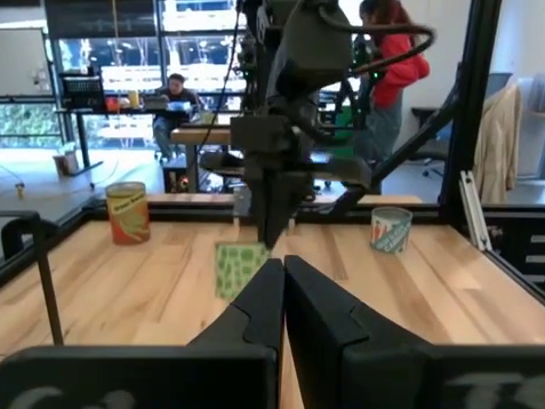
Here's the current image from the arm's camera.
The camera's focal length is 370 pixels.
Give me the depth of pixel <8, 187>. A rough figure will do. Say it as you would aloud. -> Three hundred forty-nine centimetres
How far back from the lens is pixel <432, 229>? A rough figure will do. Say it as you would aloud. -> Seventy-two centimetres
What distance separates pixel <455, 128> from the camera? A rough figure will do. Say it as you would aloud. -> Sixty-nine centimetres
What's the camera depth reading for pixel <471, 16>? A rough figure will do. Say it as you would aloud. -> Sixty-four centimetres
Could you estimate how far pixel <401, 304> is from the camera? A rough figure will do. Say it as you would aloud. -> Forty-eight centimetres
